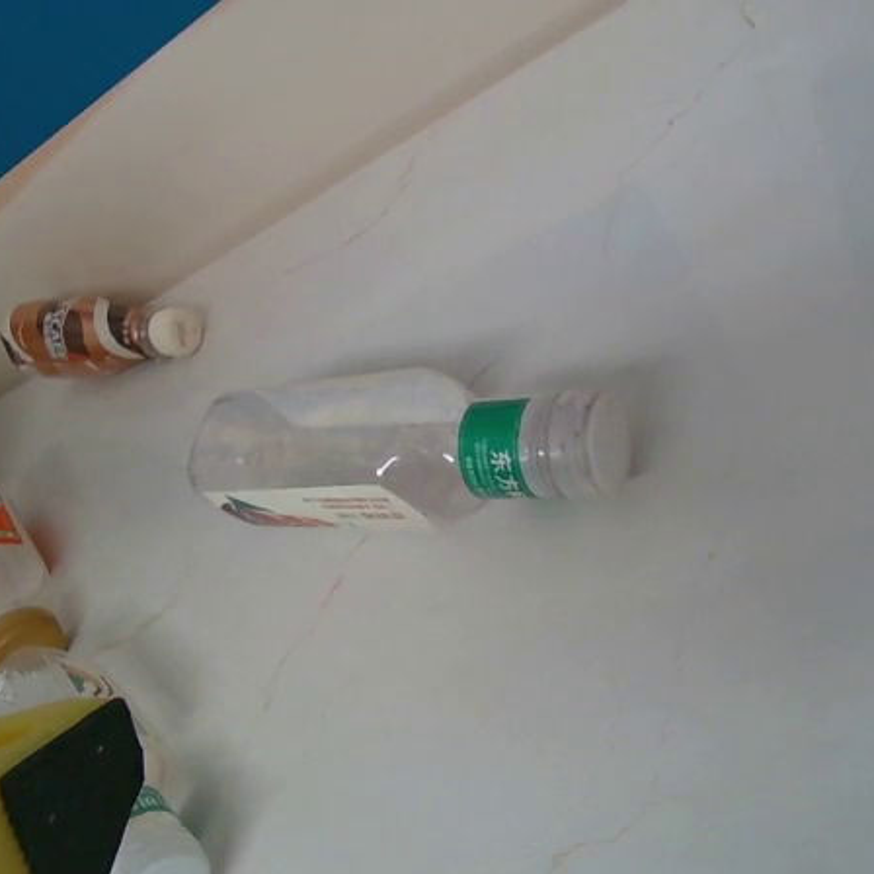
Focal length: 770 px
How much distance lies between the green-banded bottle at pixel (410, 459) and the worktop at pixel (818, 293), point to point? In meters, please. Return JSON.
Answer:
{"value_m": 0.174}
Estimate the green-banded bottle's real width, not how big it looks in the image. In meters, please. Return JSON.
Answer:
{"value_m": 0.070}
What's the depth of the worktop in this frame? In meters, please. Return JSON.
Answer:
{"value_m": 0.301}
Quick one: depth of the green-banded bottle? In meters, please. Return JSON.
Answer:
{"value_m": 0.308}
